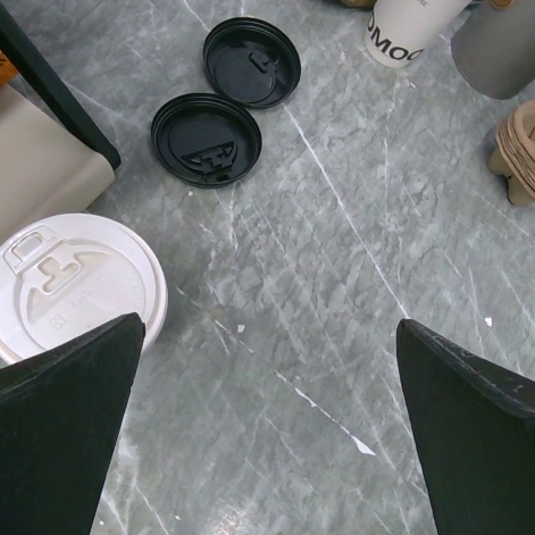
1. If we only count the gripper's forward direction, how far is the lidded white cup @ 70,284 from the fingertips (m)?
0.056 metres.
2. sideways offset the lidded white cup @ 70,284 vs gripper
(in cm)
Left by 10.3 centimetres.
